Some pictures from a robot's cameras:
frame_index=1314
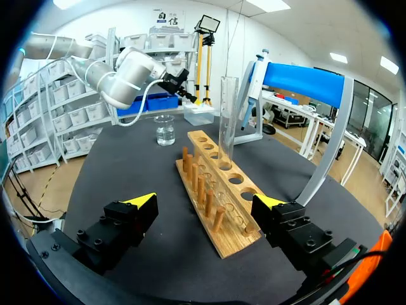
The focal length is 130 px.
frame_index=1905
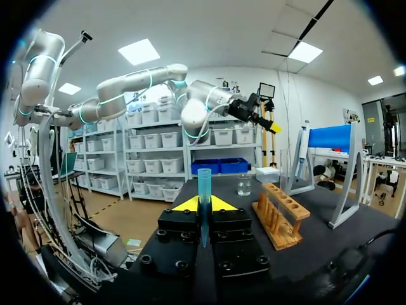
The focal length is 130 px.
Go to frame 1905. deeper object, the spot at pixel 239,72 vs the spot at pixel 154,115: the spot at pixel 239,72
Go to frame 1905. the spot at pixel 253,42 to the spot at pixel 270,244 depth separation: 1.41 metres
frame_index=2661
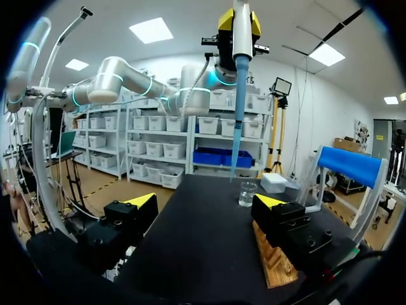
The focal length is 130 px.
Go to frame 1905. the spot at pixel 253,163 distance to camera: 2.50 metres
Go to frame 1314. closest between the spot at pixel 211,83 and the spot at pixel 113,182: the spot at pixel 113,182
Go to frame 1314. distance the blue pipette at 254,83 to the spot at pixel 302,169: 0.28 metres
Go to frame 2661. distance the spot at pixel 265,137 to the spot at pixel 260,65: 1.46 metres
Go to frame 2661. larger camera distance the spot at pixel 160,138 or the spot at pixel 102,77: the spot at pixel 160,138
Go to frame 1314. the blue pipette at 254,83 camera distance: 0.28 metres
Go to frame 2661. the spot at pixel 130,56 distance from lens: 2.15 metres
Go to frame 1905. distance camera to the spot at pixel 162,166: 2.08 metres
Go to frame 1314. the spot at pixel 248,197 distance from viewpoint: 0.25 metres
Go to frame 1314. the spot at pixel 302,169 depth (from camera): 0.31 metres
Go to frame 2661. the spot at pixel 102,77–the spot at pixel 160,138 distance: 2.22 metres
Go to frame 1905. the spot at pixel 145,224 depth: 1.41 metres
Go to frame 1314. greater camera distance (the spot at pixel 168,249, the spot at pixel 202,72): the spot at pixel 202,72
